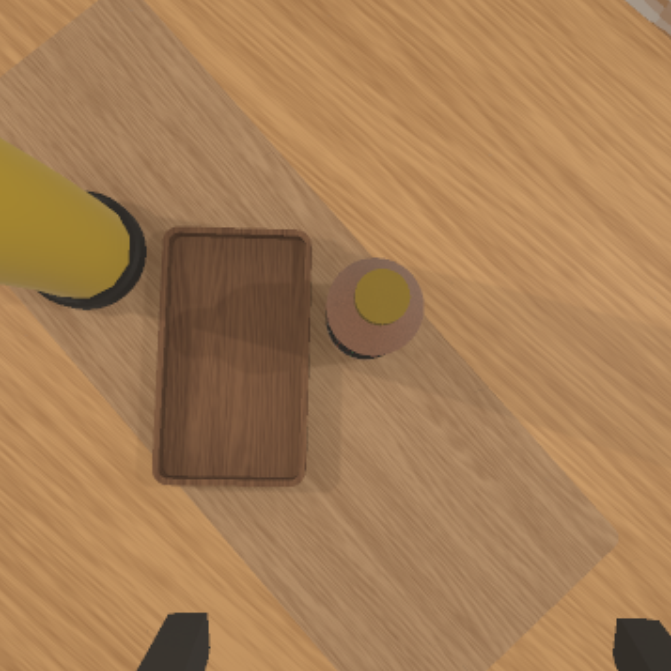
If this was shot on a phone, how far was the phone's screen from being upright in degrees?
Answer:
86°
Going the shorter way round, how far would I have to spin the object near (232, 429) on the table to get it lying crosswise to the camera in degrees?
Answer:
89°
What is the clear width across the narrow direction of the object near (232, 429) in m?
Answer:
0.103 m
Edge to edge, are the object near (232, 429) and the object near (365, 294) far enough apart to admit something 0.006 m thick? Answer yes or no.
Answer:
yes
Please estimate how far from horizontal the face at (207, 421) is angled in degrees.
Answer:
0°
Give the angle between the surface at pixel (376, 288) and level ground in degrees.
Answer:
0°
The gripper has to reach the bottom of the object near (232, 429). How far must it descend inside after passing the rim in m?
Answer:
0.014 m
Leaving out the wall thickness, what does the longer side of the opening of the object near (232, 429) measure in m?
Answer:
0.184 m
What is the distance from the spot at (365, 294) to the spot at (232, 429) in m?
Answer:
0.202 m
